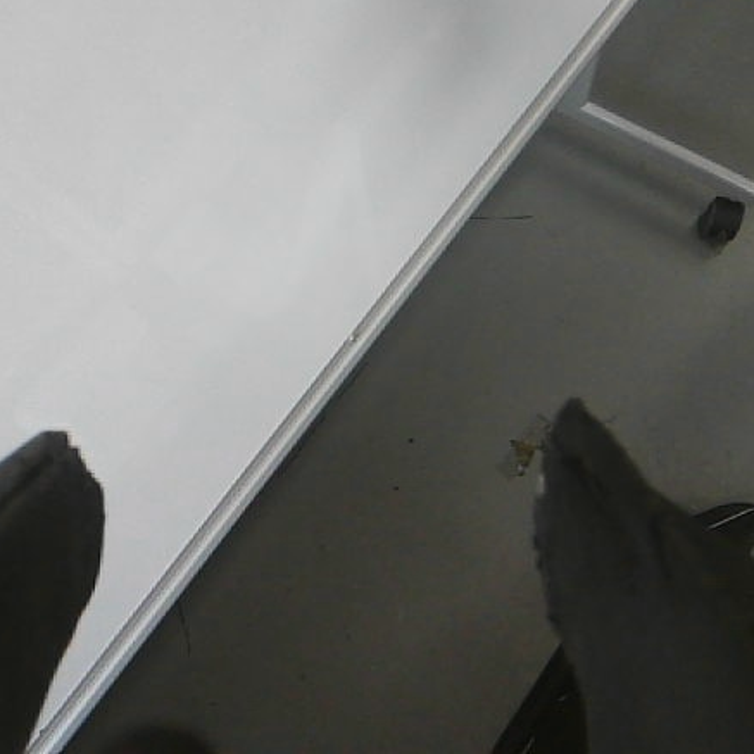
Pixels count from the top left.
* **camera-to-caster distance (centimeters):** 112.7
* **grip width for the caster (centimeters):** 5.2
